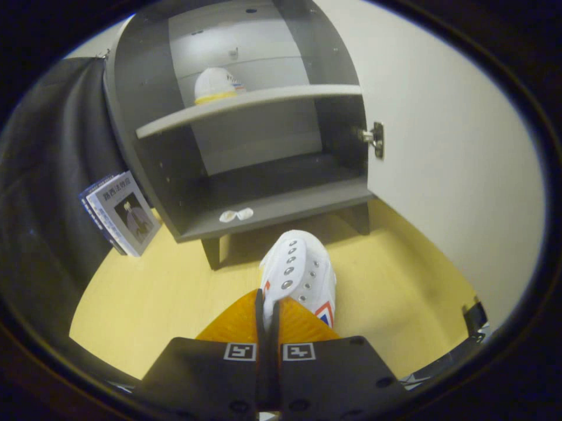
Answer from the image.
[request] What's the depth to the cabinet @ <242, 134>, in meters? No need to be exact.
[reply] 0.49
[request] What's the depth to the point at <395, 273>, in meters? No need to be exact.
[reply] 0.28
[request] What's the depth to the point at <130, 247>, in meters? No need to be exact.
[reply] 0.40
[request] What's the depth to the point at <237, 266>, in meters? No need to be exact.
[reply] 0.36
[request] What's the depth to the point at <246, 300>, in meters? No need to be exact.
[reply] 0.13
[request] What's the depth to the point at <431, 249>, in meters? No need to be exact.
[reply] 0.31
